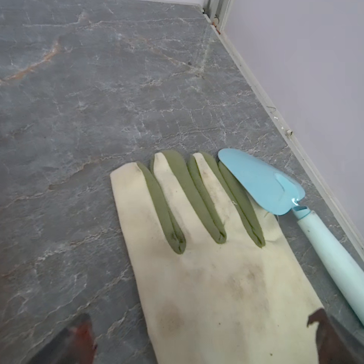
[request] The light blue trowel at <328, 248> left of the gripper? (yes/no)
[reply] no
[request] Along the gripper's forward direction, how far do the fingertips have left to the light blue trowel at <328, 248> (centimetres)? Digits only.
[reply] 11.1
